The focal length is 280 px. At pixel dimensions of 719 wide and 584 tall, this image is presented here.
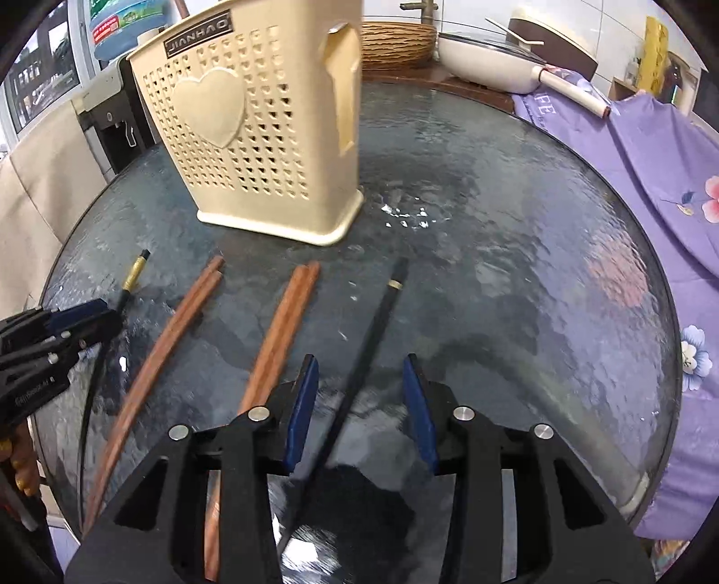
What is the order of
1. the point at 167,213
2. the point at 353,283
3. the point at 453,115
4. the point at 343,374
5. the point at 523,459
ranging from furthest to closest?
the point at 453,115 → the point at 167,213 → the point at 353,283 → the point at 343,374 → the point at 523,459

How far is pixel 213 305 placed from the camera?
0.16 meters

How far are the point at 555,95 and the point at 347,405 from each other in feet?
2.37

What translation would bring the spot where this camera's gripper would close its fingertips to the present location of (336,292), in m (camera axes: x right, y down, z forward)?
(-0.014, -0.035, 0.030)

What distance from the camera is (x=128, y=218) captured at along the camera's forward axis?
0.23 metres

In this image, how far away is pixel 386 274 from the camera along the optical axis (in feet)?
0.54

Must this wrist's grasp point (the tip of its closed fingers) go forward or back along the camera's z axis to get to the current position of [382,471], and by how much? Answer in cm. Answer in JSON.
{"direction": "back", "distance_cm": 2.6}

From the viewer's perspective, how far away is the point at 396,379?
12.9 centimetres

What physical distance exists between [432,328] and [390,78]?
2.020ft

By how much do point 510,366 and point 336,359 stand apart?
93 mm

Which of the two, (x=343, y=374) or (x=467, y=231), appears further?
(x=467, y=231)

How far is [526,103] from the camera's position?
44.5 centimetres

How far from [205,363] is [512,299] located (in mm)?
185

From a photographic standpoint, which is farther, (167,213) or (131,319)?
(167,213)

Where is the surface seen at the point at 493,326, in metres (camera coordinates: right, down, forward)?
(0.076, 0.021, 0.143)

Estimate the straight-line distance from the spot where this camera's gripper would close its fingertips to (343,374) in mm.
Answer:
10

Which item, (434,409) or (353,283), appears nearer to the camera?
(434,409)

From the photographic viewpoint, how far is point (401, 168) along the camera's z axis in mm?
238

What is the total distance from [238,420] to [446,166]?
0.26 meters

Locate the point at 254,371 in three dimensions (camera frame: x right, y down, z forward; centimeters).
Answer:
(-5.2, 4.0, 12.6)

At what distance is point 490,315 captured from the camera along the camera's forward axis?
147 millimetres

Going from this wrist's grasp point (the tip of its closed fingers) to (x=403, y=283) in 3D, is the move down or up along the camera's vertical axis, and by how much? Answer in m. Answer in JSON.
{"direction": "up", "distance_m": 0.040}

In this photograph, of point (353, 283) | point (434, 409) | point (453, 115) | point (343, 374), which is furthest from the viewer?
point (453, 115)

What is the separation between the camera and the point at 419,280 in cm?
16.2

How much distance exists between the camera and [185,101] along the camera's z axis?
0.350 feet

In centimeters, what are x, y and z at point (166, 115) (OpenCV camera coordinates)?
(-12.2, -11.1, 11.7)

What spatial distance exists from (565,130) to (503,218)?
49.6 cm
